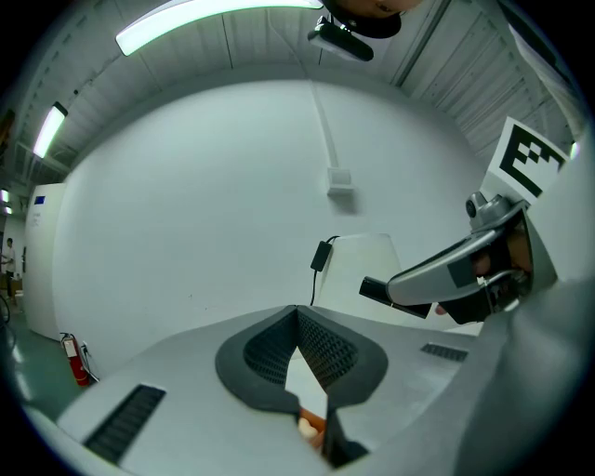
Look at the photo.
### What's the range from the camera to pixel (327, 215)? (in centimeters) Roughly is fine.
45 cm

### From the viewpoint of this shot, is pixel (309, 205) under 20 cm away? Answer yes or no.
no

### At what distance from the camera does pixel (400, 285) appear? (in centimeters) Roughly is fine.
9 cm

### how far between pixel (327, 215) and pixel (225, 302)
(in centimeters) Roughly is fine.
43 cm

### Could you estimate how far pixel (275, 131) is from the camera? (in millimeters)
500 mm

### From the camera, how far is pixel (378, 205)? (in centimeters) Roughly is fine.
47 cm

